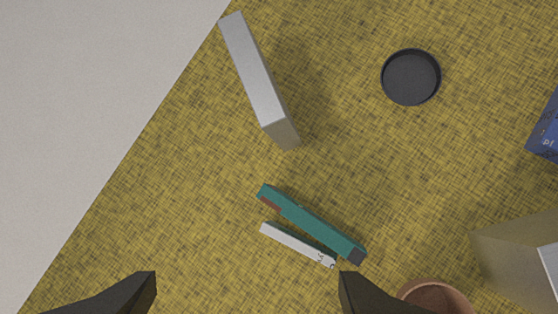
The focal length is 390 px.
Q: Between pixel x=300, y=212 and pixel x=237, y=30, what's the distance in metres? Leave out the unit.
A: 0.150
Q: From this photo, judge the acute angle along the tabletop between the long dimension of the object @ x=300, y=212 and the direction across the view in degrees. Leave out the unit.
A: 34
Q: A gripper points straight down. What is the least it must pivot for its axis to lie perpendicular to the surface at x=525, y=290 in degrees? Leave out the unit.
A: 90
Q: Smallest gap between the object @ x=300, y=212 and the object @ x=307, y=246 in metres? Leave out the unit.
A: 0.006
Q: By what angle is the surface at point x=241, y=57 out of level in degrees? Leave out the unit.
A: 0
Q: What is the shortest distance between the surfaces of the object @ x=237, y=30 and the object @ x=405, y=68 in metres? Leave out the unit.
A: 0.089
